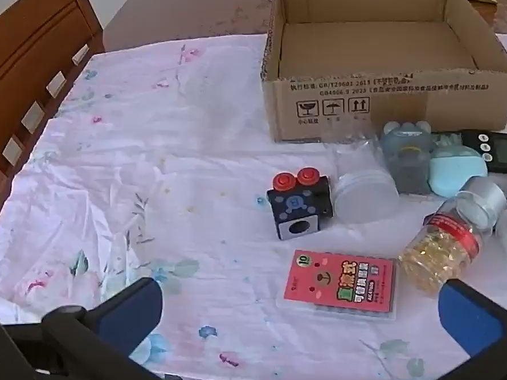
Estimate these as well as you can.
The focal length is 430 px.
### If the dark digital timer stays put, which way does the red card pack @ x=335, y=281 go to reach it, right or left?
right

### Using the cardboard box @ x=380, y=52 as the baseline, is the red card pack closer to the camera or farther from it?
closer

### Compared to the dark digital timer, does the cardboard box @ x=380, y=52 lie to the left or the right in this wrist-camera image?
left

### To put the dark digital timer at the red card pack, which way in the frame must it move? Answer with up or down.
down

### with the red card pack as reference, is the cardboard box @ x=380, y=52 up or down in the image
up

